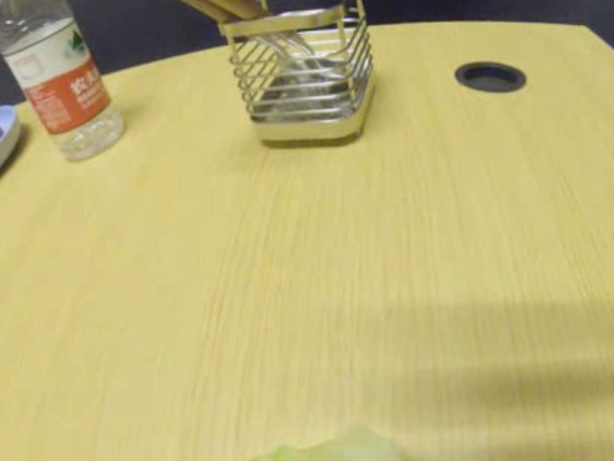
What's the straight distance from the surface at 303,260 over to the surface at 24,254 in meters? Tell me briefly.
roughly 0.209m
Where along the depth axis is the surface at 185,22, counting from the camera in meters? Tell me briefly.
It's roughly 0.597m from the lens.
Find the distance between the surface at 24,254 and the camera. (in meters) Tell me briefly.
Somewhere near 0.296m.
the surface at 372,9 or the surface at 447,284 nearer to camera
Tell me briefly.
The surface at 447,284 is in front.
how far away is the surface at 303,260 from the camera in this shot
(in meters) Tell me briefly.
0.238m, roughly.
In terms of depth, which comes first from the camera: the surface at 154,206 or the surface at 307,24? Tell me briefly.
the surface at 307,24
